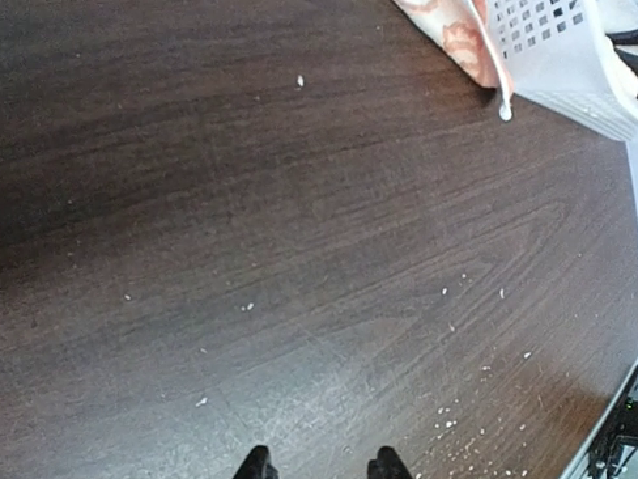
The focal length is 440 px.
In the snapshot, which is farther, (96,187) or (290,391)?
(290,391)

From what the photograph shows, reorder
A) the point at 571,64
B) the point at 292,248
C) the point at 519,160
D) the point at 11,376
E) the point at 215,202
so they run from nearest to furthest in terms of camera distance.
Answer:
the point at 11,376 < the point at 215,202 < the point at 292,248 < the point at 571,64 < the point at 519,160

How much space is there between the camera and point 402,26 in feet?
0.838

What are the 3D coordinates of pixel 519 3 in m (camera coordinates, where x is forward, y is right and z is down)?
(0.255, 0.140, -0.164)

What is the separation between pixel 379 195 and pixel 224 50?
0.366 feet

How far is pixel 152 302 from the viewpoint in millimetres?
169

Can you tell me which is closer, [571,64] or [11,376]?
[11,376]

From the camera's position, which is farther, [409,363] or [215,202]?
[409,363]

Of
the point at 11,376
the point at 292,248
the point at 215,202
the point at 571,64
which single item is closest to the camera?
the point at 11,376

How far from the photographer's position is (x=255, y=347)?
19.4cm

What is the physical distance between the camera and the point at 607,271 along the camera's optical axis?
43.3 centimetres

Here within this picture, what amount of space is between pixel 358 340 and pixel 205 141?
0.414 ft

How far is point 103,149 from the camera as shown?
160 millimetres

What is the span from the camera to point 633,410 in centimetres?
44.6

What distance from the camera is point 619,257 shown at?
0.460 metres

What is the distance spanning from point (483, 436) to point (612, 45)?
0.333 metres

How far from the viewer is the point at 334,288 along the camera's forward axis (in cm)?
21.9

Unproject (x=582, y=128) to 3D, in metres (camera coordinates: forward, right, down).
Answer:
(0.405, 0.283, -0.118)

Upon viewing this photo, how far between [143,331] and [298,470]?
10.8 cm

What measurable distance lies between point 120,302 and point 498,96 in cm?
29.8

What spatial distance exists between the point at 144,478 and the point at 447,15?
31.6cm

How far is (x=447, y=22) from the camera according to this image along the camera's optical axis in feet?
0.858

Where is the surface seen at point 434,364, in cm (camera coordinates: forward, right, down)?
(26.0, 7.2, 7.7)
